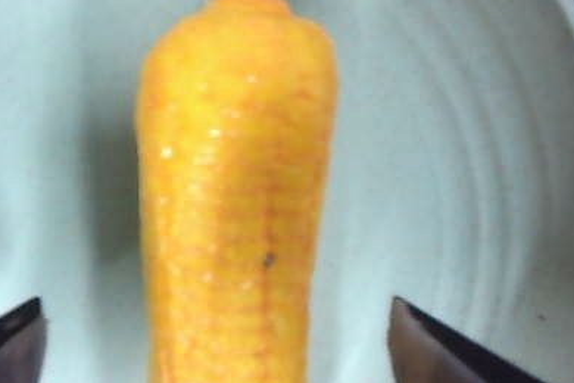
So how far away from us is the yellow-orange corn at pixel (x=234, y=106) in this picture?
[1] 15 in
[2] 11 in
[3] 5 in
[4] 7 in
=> [3]
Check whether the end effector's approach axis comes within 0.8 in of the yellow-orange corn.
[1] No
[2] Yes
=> [1]
